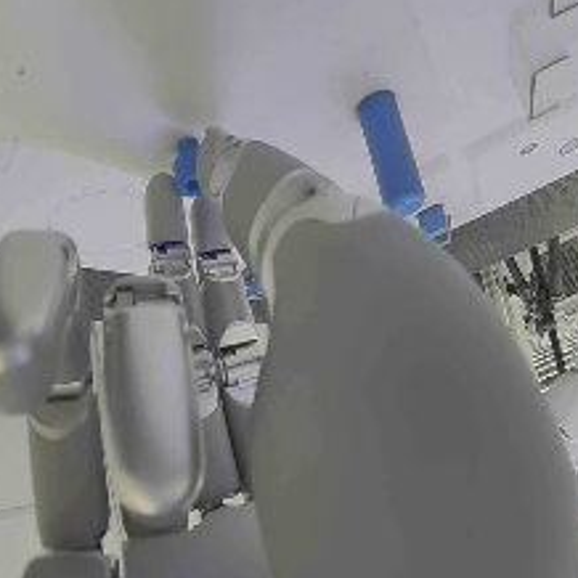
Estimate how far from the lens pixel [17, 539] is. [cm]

It's about 89.3 cm away.

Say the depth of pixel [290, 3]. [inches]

I'd estimate 3.9 in.

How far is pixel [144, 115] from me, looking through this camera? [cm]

12.5 cm from the camera.

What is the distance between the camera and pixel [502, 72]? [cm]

Pixel [502, 72] sits about 14.3 cm away.

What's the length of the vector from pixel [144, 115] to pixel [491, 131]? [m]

I get 0.191 m.

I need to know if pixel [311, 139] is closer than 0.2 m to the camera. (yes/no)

Yes.

